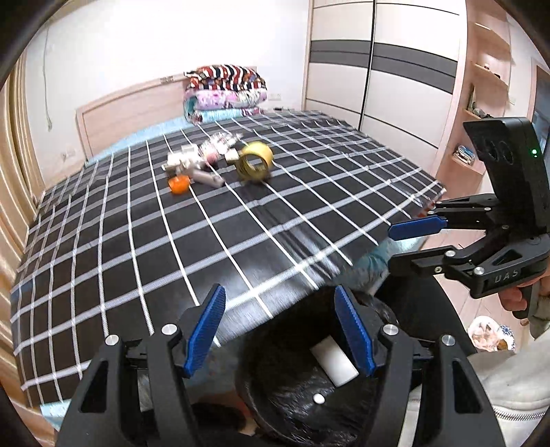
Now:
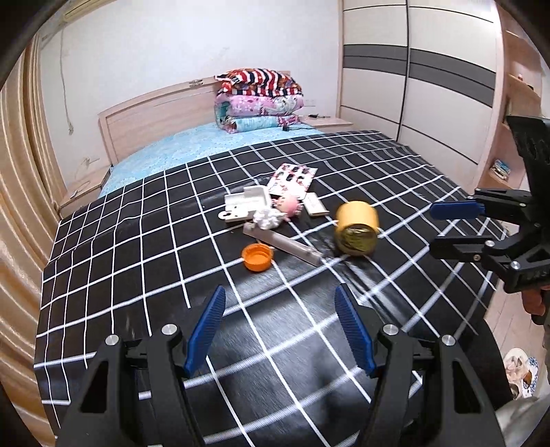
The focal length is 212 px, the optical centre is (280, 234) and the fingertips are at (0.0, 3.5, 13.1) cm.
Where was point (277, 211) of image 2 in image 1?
[200, 158]
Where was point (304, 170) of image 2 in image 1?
[232, 135]
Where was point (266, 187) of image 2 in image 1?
[197, 147]
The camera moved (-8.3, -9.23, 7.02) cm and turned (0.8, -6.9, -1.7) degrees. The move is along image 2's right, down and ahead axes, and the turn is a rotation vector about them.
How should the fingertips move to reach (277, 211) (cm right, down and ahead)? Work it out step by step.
Match in image 1: (200, 158)
Lens distortion: too large to triangulate
Estimated depth ≈ 25.2 cm
Right of the camera = (x - centre x) · depth / focal length = (277 - 280) · 25.2 / 212 = -0.4 cm
Down from the camera = (y - centre y) · depth / focal length = (211 - 234) · 25.2 / 212 = -2.7 cm
Offset = (right, down, depth) - fingertips = (-0.4, -2.7, 25.2) - (0.0, 3.5, 13.1) = (-0.4, -6.2, 12.1) cm
Between the fingers? no
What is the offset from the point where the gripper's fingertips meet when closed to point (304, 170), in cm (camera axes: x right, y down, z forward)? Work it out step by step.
Match in image 1: (232, 135)
Lens distortion: too large to triangulate
Estimated depth ≈ 33.7 cm
Right of the camera ≈ 4.0 cm
Down from the camera ≈ -10.7 cm
Offset = (right, down, depth) - fingertips = (4.0, -10.7, 33.7) - (0.0, 3.5, 13.1) = (4.0, -14.2, 20.6) cm
Between the fingers? no
